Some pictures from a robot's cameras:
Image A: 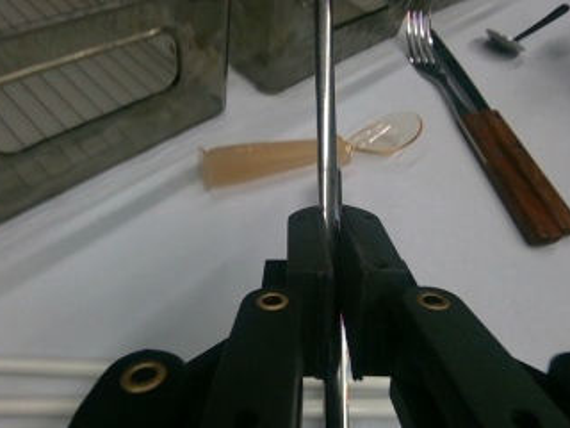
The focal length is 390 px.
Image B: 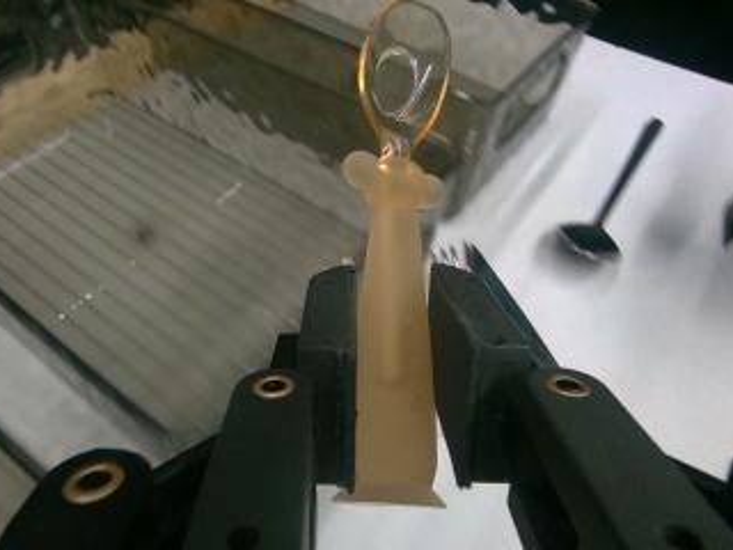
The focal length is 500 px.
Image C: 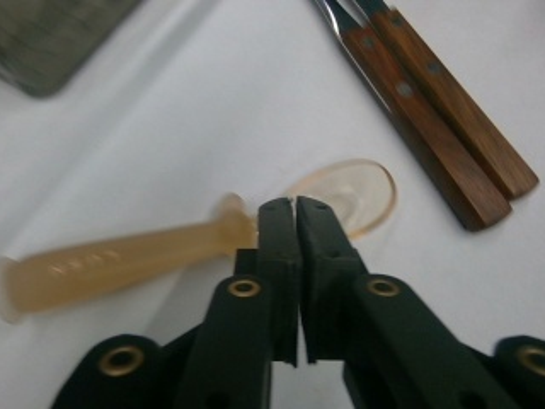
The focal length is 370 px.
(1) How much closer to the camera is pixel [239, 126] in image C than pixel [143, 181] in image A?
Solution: 4.2 cm
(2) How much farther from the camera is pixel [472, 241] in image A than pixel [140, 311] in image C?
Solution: 8.0 cm
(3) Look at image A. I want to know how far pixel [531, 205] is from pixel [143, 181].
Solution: 20.8 cm
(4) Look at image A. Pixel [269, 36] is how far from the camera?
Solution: 21.4 cm
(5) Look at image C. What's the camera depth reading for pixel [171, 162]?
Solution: 14.5 cm
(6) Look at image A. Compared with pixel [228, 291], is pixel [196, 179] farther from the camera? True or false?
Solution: true
